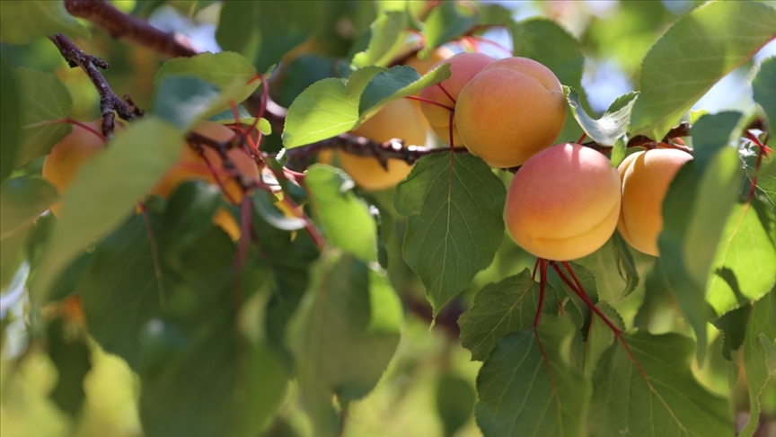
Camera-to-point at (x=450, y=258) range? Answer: 438 millimetres
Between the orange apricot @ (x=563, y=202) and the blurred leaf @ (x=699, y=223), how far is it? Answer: 74 millimetres
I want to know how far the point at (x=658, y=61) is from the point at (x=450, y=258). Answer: 123 millimetres
